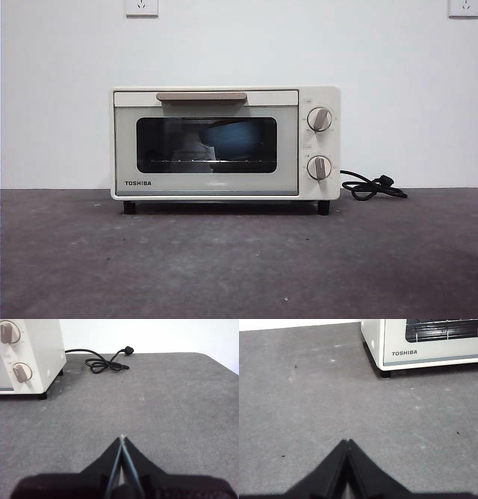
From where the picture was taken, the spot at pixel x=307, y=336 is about 61.0 centimeters away.
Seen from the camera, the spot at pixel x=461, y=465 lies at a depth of 26.8 centimeters.
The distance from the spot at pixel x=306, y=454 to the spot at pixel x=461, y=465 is 17.3 centimeters.
